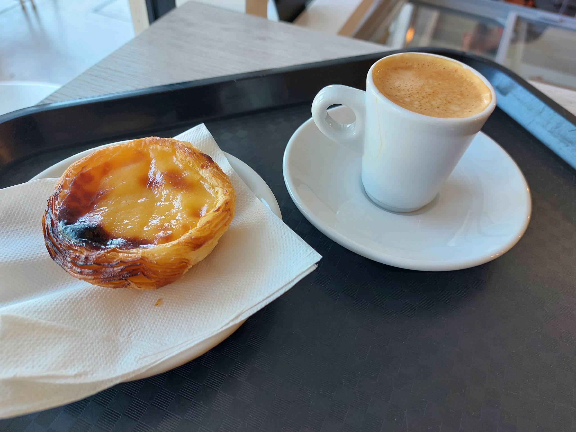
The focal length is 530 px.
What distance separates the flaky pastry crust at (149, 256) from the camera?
20cm
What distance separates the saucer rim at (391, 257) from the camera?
23cm
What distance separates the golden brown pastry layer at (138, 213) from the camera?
23cm
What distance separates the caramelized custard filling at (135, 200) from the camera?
23cm
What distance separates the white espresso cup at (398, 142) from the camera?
24cm
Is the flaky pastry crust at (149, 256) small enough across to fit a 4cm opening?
nope
